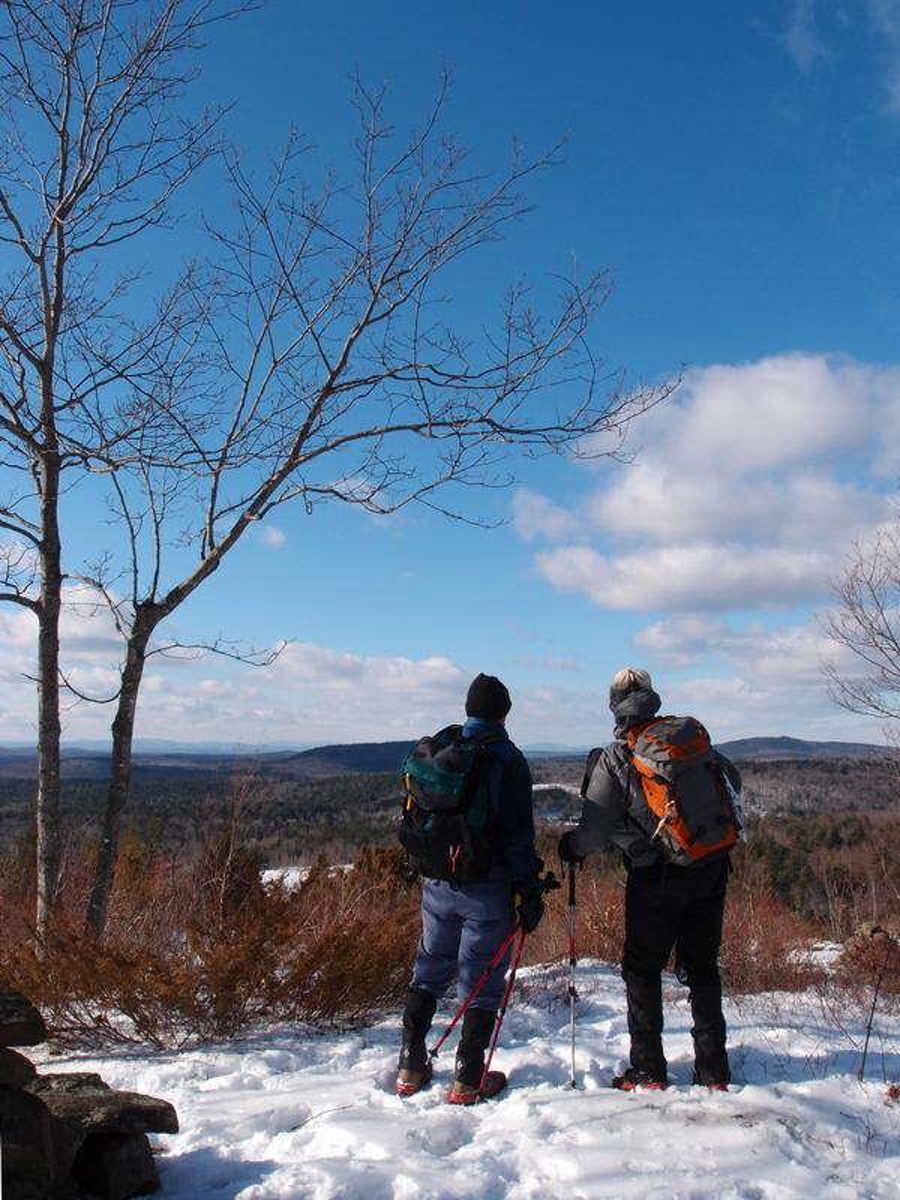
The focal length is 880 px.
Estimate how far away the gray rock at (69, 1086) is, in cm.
349.0
